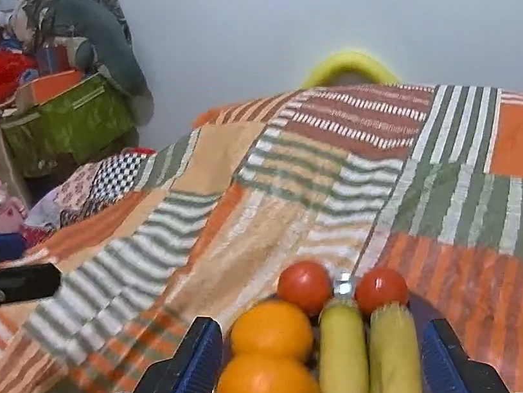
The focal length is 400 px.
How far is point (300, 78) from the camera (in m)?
1.315
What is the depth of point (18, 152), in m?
1.283
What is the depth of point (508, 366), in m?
0.270
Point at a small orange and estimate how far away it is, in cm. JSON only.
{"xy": [274, 327], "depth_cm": 28.8}
